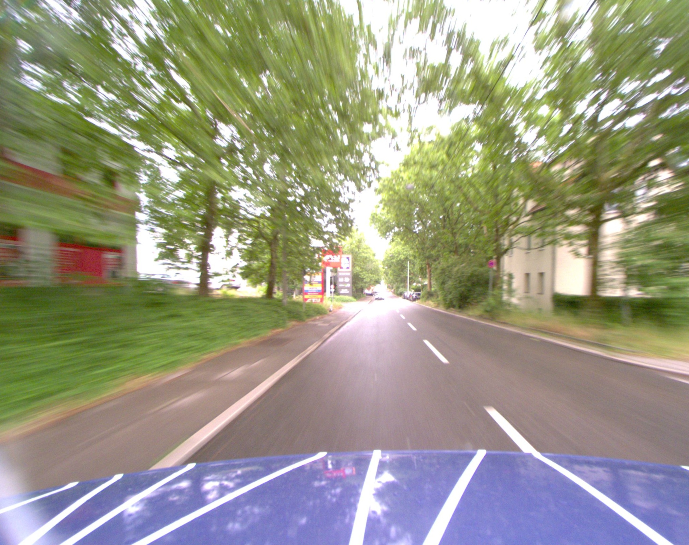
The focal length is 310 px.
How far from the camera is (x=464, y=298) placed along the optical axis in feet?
64.3

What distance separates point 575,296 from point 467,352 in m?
13.8

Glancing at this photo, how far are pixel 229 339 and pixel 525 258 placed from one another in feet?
76.7

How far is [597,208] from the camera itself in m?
8.77

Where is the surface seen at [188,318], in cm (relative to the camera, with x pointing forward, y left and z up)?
(826, 387, -119)

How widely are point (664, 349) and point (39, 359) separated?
10.9 meters

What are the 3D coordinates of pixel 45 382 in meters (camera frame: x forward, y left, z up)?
(4.26, 3.73, -1.40)

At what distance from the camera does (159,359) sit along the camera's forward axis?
6.21 m

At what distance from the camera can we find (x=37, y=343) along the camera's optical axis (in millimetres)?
4548

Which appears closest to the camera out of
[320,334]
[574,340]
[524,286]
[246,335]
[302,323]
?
[574,340]

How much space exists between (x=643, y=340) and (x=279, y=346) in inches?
367

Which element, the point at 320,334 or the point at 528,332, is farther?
the point at 320,334

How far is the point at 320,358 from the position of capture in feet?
26.7

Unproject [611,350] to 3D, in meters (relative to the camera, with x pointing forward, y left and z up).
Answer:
(6.36, -6.15, -1.79)

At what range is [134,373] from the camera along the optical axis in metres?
5.59

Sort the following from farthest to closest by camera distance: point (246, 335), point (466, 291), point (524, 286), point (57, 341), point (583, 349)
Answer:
point (524, 286) > point (466, 291) > point (246, 335) > point (583, 349) > point (57, 341)

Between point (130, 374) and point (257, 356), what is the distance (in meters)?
2.85

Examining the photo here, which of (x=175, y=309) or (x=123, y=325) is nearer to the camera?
(x=123, y=325)

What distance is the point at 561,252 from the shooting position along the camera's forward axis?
19.1m

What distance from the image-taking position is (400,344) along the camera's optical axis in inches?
380

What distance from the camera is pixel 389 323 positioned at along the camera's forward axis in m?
16.2

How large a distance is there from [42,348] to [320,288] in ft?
81.7

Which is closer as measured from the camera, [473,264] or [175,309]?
[175,309]
